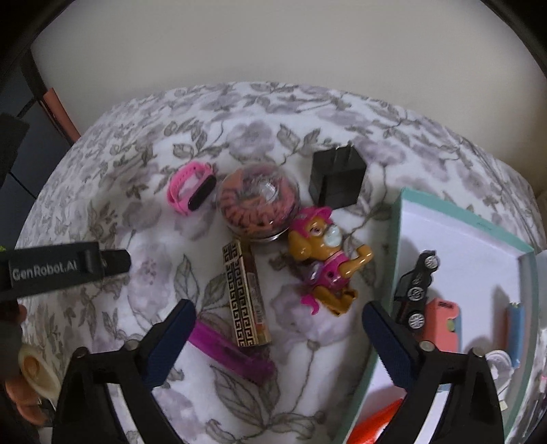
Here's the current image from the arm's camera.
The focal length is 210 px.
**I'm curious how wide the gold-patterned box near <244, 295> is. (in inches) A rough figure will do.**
about 1 inch

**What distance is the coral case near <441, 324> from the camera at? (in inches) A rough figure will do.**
about 4 inches

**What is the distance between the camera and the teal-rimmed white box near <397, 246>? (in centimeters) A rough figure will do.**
about 13 centimeters

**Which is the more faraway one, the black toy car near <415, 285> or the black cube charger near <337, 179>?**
the black cube charger

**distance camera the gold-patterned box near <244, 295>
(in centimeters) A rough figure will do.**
about 14 centimeters

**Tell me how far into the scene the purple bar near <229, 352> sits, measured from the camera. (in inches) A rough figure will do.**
about 5 inches

